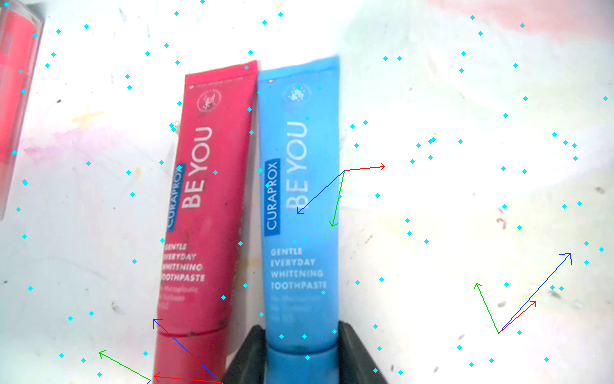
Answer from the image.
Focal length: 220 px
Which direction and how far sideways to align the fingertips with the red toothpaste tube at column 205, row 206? left 4.4 cm
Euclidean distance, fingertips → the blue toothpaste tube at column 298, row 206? 5.0 cm
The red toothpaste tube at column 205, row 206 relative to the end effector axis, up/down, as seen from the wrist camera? up 4.2 cm
